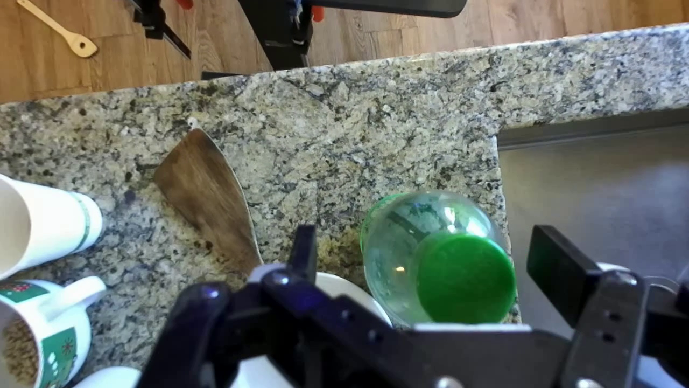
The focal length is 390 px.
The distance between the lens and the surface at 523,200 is 0.584 m.
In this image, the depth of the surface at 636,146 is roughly 0.582 m.
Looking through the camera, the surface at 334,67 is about 0.421 m away.
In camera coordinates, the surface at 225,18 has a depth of 1.331 m.
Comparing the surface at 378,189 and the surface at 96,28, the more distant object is the surface at 96,28.
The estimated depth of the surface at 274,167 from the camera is 0.417 m.
